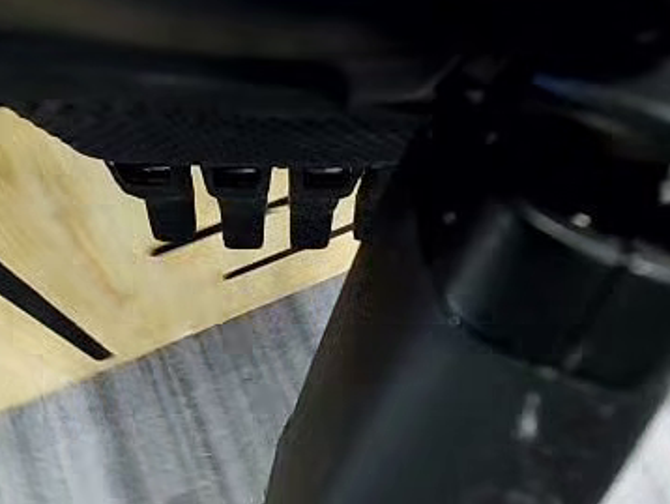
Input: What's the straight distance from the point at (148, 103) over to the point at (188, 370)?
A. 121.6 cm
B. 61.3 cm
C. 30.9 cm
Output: B
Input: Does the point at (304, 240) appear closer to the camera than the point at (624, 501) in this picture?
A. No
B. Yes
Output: B
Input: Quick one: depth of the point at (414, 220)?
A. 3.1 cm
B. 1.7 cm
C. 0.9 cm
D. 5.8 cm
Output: D
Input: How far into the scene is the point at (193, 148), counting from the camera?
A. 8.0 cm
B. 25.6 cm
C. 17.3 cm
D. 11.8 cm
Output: A
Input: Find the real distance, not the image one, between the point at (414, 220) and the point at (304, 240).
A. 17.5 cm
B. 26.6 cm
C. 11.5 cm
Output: C
